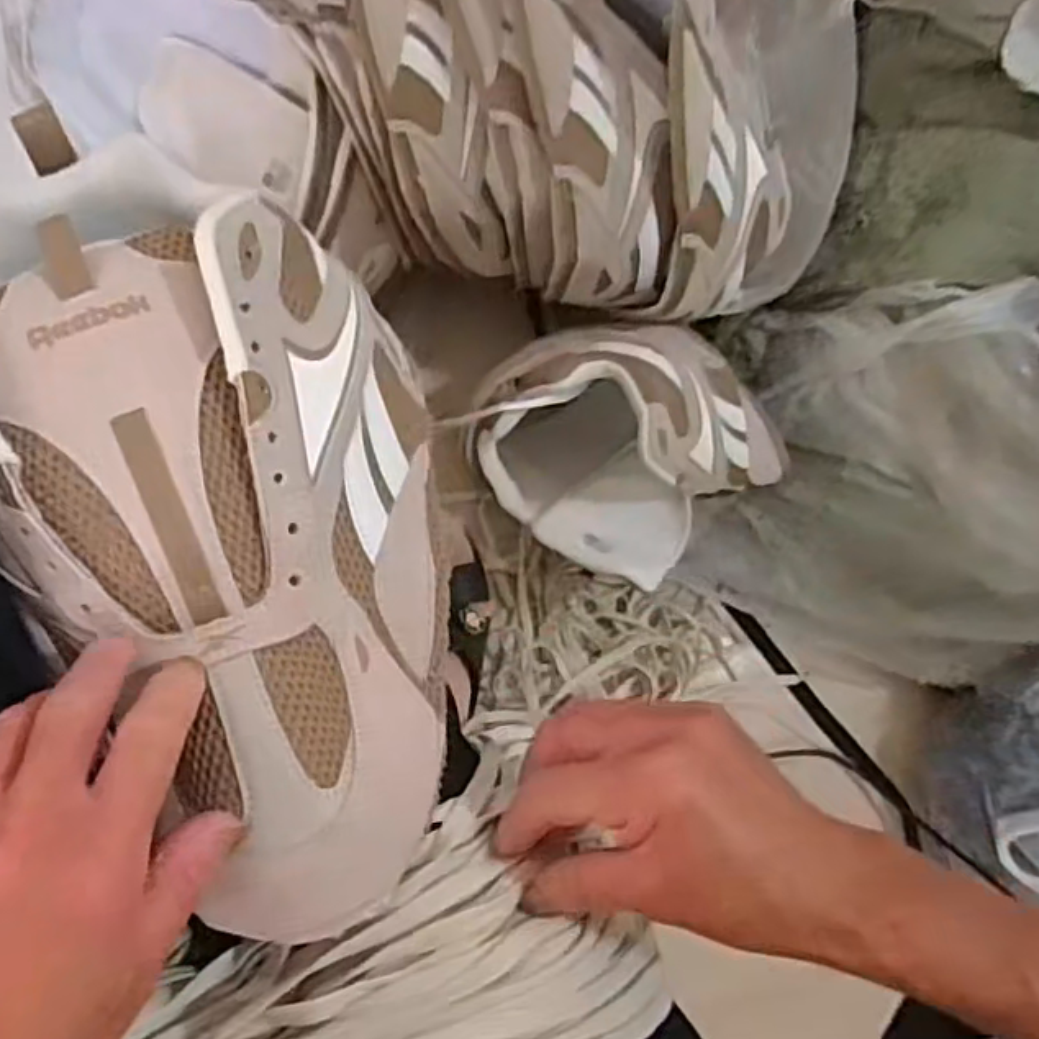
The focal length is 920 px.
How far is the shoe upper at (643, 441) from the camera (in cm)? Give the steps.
Edges: (497, 367), (677, 566)
Real size ~ 19.1 cm
Size in pixels = sqrt((677 - 497)**2 + (566 - 367)**2) = 268 px
Distance = focal length * real size / size in pixels = 920 * 19.1 / 268 = 65.6 cm
